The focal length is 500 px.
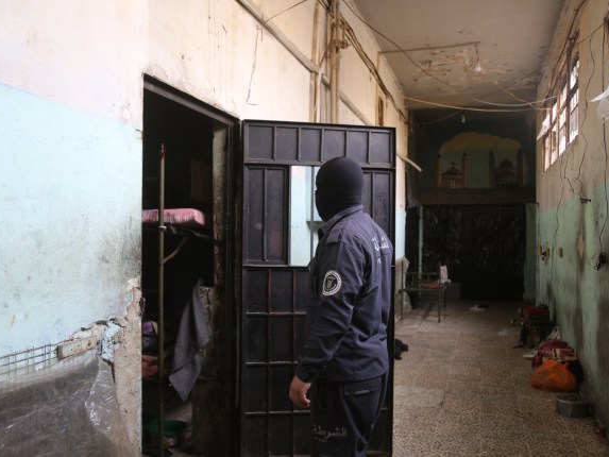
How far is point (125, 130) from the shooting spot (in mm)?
2031

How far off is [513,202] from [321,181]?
9.57 m

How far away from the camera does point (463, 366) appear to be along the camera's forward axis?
538 cm

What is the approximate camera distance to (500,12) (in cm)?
591

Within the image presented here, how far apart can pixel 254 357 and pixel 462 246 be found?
911 cm

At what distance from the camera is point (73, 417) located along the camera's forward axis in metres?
1.66

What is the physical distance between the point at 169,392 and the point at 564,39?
569cm

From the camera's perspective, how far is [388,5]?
575 cm

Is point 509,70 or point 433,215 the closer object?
point 509,70

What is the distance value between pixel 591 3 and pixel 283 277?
3.72m

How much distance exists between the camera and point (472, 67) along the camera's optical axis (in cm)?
779

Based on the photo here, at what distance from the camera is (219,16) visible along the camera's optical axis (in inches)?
108

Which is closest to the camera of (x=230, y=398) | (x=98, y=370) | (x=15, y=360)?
(x=15, y=360)

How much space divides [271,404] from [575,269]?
3.56 meters

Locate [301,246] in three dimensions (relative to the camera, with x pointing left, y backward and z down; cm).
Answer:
(2, -354, 12)

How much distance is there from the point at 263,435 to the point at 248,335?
24.2 inches

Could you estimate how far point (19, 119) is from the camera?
1520mm

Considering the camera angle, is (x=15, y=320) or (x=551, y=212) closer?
(x=15, y=320)

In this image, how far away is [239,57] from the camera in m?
2.98

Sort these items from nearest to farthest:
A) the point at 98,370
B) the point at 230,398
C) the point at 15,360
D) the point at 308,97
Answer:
the point at 15,360 < the point at 98,370 < the point at 230,398 < the point at 308,97

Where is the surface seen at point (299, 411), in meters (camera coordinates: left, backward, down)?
(0.03, -3.04, 1.12)

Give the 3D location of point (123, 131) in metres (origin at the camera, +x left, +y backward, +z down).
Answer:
(0.74, -2.02, -0.40)

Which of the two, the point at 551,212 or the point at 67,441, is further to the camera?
the point at 551,212
